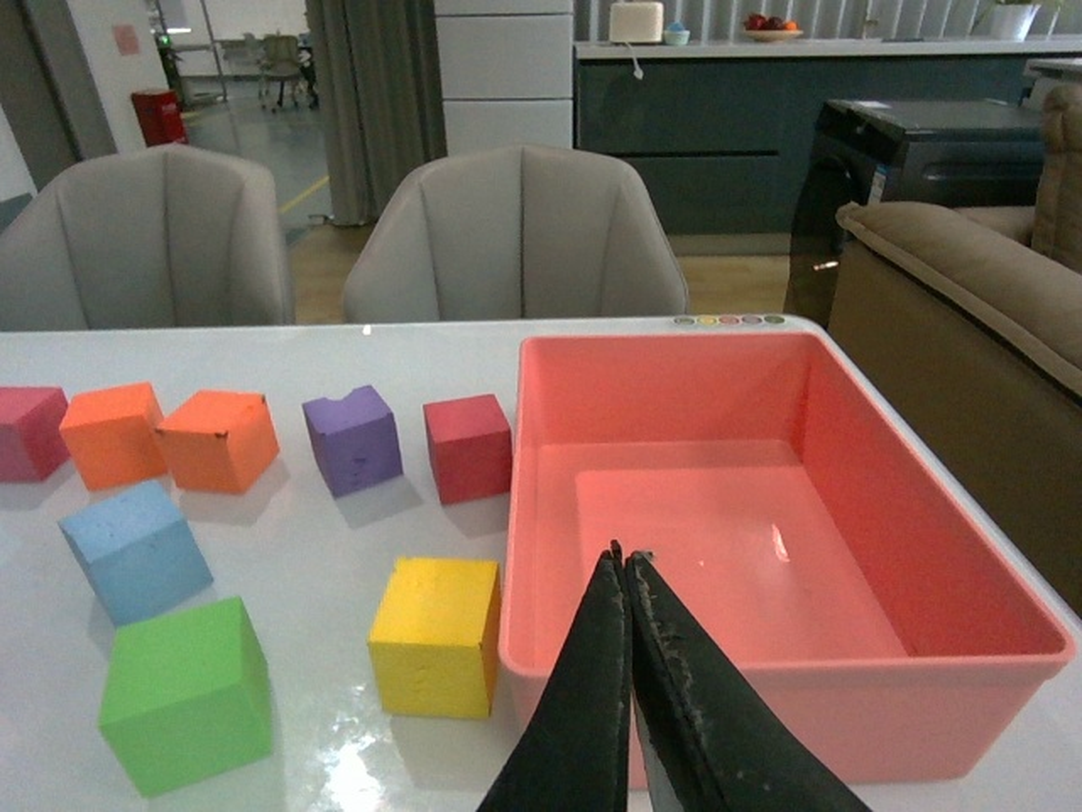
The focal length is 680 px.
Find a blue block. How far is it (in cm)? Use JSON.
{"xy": [132, 545], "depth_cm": 40.8}
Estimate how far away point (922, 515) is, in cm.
39.0
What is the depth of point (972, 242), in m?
1.329
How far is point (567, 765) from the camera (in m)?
0.062
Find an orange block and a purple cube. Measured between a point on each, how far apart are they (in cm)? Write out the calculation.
Orange block: at (220, 440), depth ≈ 51.9 cm
Purple cube: at (350, 430), depth ≈ 51.9 cm
Gap across the image ≈ 10.2 cm
Depth gap = 51.9 − 51.9 = 0.0 cm
Distance = √(gap across the image² + depth gap²) = √(10.2² + 0.0²) = 10.2 cm
